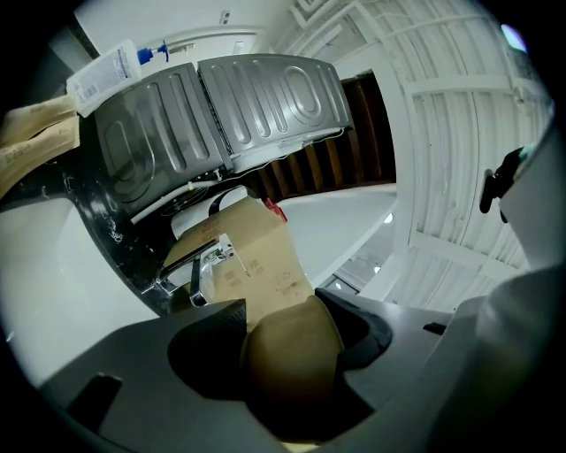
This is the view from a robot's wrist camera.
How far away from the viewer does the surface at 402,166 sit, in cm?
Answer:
I'd say 103.6 cm.
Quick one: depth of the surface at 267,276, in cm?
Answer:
The camera is 38.6 cm from the surface at 267,276.
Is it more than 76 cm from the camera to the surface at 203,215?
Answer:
yes
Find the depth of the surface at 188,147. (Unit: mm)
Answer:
That's 381 mm.
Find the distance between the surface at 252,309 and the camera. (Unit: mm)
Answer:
It's about 406 mm away.
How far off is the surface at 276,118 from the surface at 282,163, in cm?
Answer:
Just about 146.9 cm.
